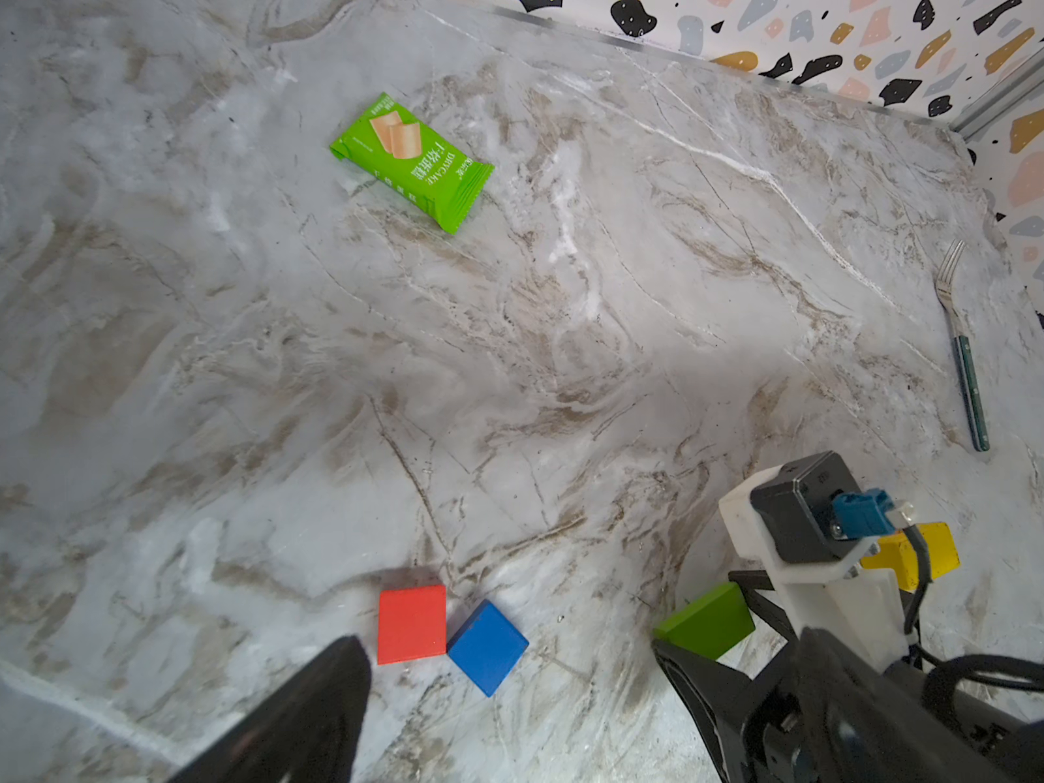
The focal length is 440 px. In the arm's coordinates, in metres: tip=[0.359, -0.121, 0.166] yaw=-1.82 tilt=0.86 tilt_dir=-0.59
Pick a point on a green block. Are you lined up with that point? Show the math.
Green block: at (712, 624)
Going straight down, the gripper lands at: (475, 615)
Offset right in the image ≈ 0.141 m
Offset up in the image ≈ -0.010 m
Image right, in the arm's axes = (cos(yaw), sin(yaw)) = (cos(-1.82), sin(-1.82)) = (-0.247, -0.969)
Image up, in the arm's axes = (-sin(yaw), cos(yaw)) = (0.969, -0.247)
Move = offset right · image right + offset up · image up = 0.141 · (-0.247, -0.969) + (-0.010) · (0.969, -0.247) = (-0.045, -0.134) m
Goal = tip + move = (0.359, -0.121) + (-0.045, -0.134) = (0.314, -0.255) m
Distance to move = √((-0.045)² + (-0.134)²) = 0.141 m
Lined up (within 0.02 m)? 0.141 ≥ 0.02, so no
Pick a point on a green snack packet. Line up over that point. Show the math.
Green snack packet: at (385, 142)
Going straight down, the gripper lands at: (475, 615)
Offset right in the image ≈ -0.072 m
Offset up in the image ≈ 0.252 m
Image right, in the arm's axes = (cos(yaw), sin(yaw)) = (cos(-1.82), sin(-1.82)) = (-0.247, -0.969)
Image up, in the arm's axes = (-sin(yaw), cos(yaw)) = (0.969, -0.247)
Move = offset right · image right + offset up · image up = -0.072 · (-0.247, -0.969) + 0.252 · (0.969, -0.247) = (0.262, 0.008) m
Goal = tip + move = (0.359, -0.121) + (0.262, 0.008) = (0.621, -0.113) m
Distance to move = √(0.262² + 0.008²) = 0.262 m
Lined up already (within 0.02 m)? 0.262 ≥ 0.02, so no
